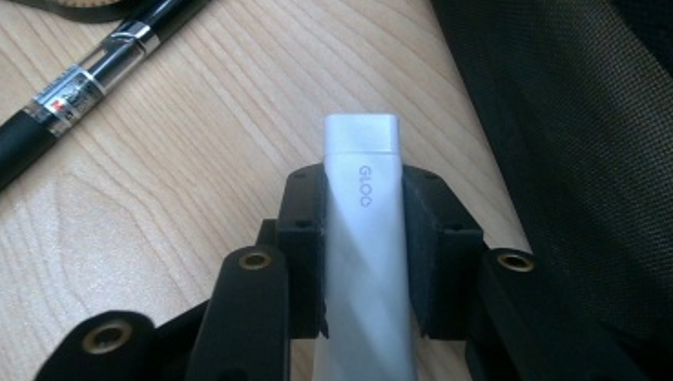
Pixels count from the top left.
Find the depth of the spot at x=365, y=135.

The depth at the spot at x=365, y=135 is 97 millimetres.

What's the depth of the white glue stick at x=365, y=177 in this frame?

Measured from the camera, the white glue stick at x=365, y=177 is 94 millimetres away.

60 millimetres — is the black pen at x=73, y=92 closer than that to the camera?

No

